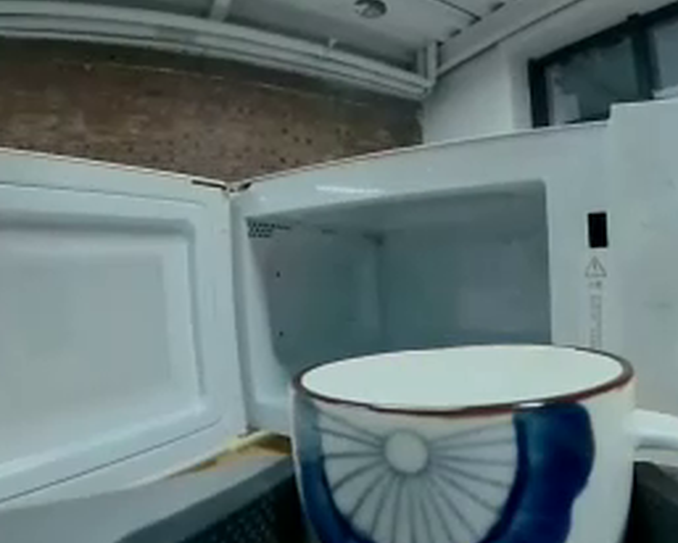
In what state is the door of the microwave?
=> The door of the microwave is open.
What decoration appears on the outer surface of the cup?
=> The cup bears a pale round motif with lines radiating from its centre, bordered by deep blue areas.
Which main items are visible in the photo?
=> A cup, a microwave, a brick wall and a window.
Estimate, in the real 3D scene, the distance from the white cup near x=465, y=539 to point x=188, y=54. Use a full sentence.
=> A straight line from the white cup near x=465, y=539 to point x=188, y=54 would be 11.1 feet long.
